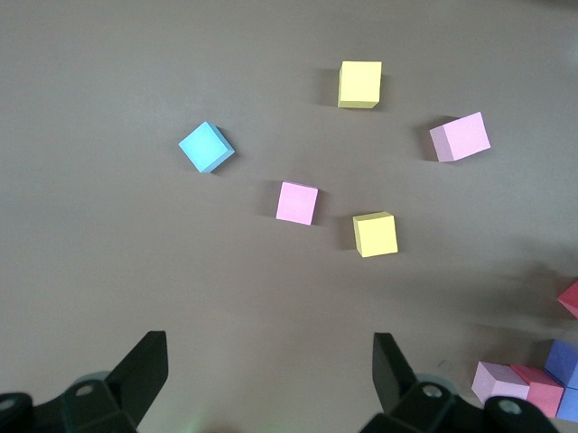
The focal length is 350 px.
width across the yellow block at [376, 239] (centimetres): 6.7
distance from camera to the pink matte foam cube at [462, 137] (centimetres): 55.1
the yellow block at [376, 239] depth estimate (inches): 23.0
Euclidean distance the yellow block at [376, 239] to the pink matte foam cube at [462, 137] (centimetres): 21.2
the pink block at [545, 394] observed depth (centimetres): 61.8
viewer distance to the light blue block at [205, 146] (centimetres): 57.4
